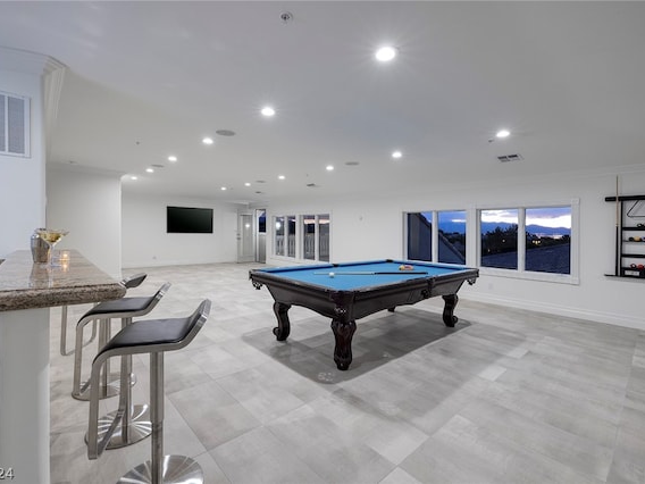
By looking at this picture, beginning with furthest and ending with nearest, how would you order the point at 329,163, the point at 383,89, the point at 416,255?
the point at 416,255 > the point at 329,163 > the point at 383,89

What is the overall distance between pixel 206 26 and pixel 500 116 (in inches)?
105

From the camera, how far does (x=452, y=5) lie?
1635mm

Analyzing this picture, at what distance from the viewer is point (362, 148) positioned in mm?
4257

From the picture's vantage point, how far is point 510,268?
5.97 m

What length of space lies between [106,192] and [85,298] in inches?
274

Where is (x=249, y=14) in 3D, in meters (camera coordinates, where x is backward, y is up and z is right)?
(-1.67, 1.23, -0.40)

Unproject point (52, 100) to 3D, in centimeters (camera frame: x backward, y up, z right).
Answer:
(-271, 128, -245)

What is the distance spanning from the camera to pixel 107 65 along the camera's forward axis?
219 cm

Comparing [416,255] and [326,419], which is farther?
[416,255]

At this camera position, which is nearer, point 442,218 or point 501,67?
point 501,67

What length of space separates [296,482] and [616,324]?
547cm

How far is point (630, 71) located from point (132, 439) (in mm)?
4026

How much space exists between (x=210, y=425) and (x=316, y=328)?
2154 mm

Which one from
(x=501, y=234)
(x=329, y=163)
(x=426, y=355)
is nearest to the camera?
(x=426, y=355)

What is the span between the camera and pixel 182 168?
5.78m

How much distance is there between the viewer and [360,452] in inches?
72.1

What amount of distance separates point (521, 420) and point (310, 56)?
9.41 feet

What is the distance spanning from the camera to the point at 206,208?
11.1m

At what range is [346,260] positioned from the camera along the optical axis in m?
8.88

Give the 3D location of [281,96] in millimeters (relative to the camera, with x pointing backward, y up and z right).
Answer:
(-2684, 1260, -364)

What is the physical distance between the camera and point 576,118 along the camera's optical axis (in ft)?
10.1

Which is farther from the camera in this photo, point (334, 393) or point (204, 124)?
point (204, 124)
